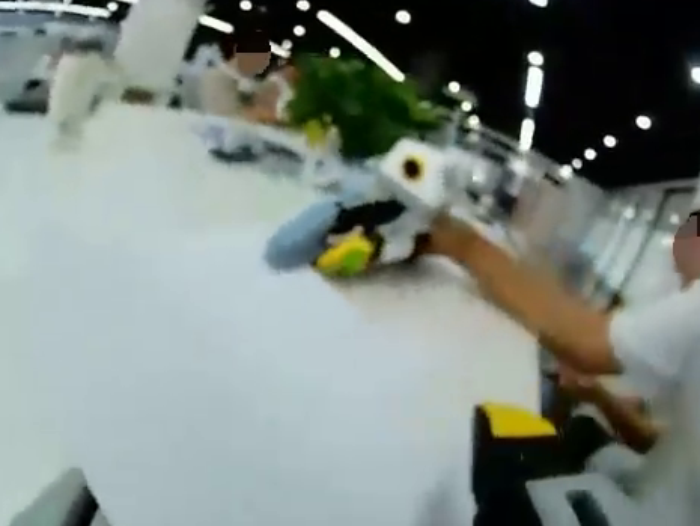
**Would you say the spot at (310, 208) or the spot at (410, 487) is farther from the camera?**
The spot at (310, 208)

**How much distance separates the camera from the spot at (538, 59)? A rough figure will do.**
About 281cm

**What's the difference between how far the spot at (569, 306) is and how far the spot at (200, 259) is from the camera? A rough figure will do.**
About 11cm

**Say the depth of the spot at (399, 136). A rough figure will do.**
About 56cm

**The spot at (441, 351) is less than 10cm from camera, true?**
No

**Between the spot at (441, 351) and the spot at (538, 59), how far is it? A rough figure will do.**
About 422cm

